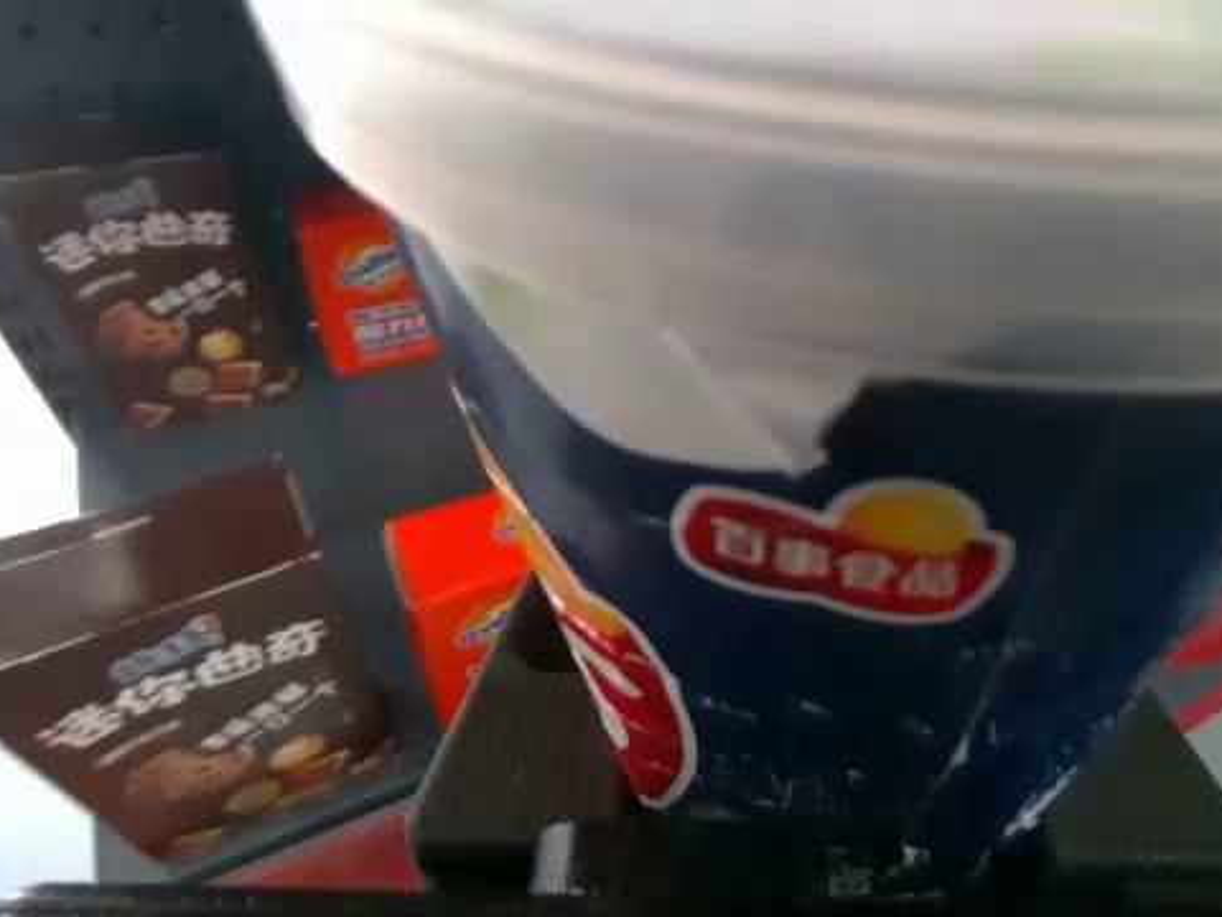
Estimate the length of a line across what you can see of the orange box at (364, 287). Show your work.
Physical size ≈ 10.1 cm
Edges: (338, 189), (386, 366)
Apparent size = √((386 − 338)² + (366 − 189)²) = 183 px
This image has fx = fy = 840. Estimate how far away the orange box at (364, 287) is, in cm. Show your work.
Distance = focal length × physical size ÷ apparent size = 840 × 10.1 ÷ 183 = 46.4 cm
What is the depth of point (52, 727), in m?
0.221
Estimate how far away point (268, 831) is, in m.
0.321
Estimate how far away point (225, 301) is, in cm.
40.4
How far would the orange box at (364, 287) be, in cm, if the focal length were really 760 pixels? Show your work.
Distance = focal length × physical size ÷ apparent size = 760 × 10.1 ÷ 183 = 41.9 cm
